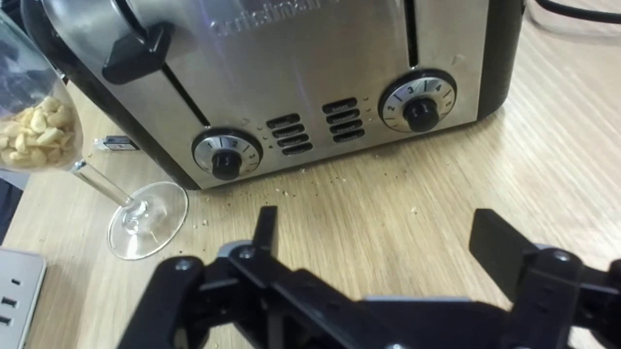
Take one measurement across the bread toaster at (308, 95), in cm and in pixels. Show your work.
Real span ≈ 27.3 cm
Opposite edges: (85, 95), (507, 95)
Span in the image = 507 − 85 = 422 px
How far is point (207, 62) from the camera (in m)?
0.194
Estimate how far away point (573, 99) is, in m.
0.260
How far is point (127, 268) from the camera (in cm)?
29.0
